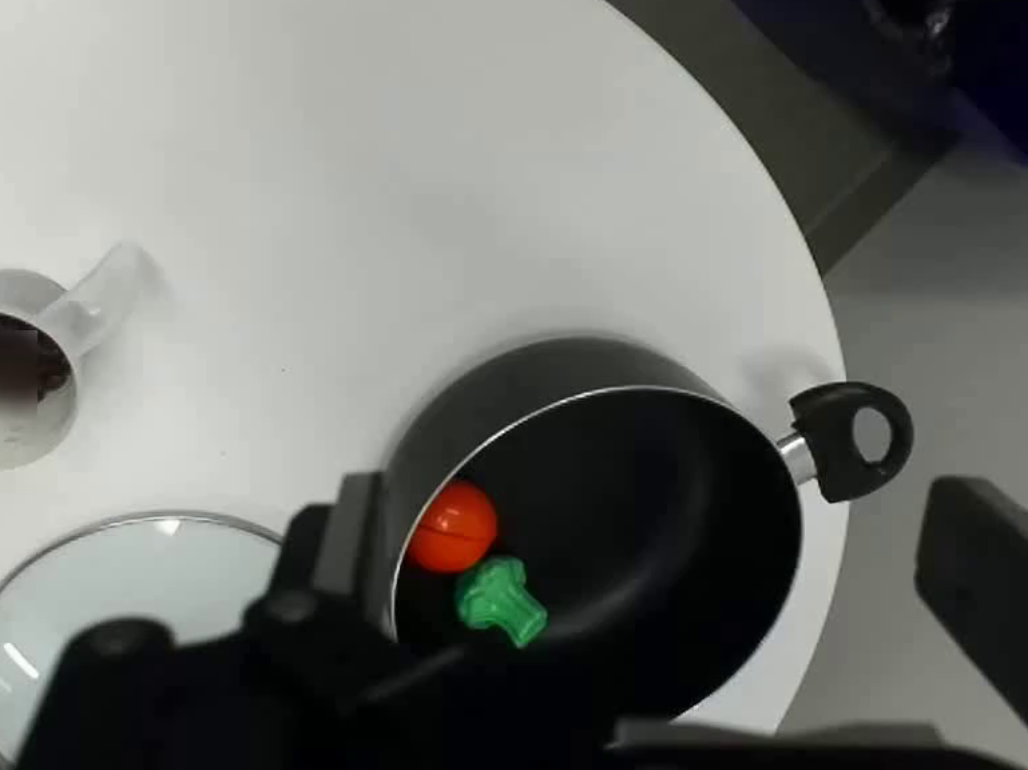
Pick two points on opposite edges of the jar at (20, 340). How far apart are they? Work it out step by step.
Real size ≈ 10.2 cm
Edges: (5, 270), (45, 455)
Apparent size = √((45 - 5)² + (455 - 270)²) = 189 px
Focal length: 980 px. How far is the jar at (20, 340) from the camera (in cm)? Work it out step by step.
Distance from the camera = focal length · real size / apparent size = 980 · 10.2 / 189 = 52.9 cm
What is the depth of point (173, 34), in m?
0.484
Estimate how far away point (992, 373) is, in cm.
99.0
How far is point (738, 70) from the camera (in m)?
1.305
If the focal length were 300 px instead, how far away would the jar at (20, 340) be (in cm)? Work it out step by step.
Distance from the camera = focal length · real size / apparent size = 300 · 10.2 / 189 = 16.2 cm
